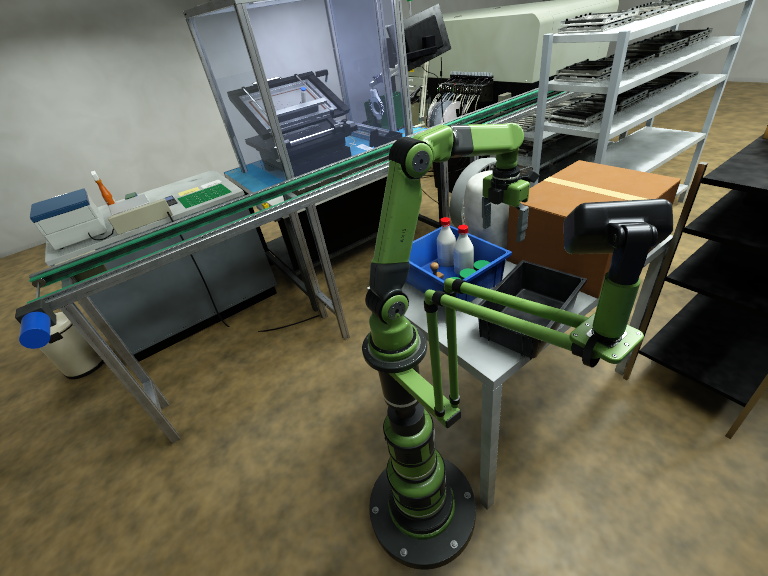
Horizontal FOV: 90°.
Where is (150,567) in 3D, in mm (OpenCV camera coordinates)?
(-921, 1103, 1521)

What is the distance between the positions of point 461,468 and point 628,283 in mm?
1498

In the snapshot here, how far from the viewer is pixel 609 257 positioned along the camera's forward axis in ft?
3.832

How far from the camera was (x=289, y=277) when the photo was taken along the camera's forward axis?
9.321 feet

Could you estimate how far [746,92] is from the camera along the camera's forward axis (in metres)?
5.149

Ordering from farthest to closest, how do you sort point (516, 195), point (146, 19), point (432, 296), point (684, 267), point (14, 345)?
1. point (146, 19)
2. point (14, 345)
3. point (684, 267)
4. point (516, 195)
5. point (432, 296)

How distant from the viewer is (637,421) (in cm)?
172.2

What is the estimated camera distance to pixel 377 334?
92.3cm

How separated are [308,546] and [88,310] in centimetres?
139.7

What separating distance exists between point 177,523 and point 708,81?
391.1 cm

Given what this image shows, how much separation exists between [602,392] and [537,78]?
2413 mm

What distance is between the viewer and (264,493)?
1695mm

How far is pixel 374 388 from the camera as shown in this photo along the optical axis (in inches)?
81.53

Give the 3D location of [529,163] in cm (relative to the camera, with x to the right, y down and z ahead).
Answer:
(99.2, -84.9, 262.7)

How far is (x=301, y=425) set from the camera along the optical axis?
194.8 cm

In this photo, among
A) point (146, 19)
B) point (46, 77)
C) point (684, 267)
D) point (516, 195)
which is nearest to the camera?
point (516, 195)

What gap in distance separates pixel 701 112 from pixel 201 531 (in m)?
6.499

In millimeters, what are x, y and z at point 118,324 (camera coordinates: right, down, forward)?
(-1597, 220, 2318)

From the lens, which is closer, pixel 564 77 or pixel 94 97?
pixel 564 77

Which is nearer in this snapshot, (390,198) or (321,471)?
(390,198)

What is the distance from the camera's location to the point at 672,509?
4.701ft

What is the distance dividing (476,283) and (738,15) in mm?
7120

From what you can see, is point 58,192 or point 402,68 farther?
point 58,192
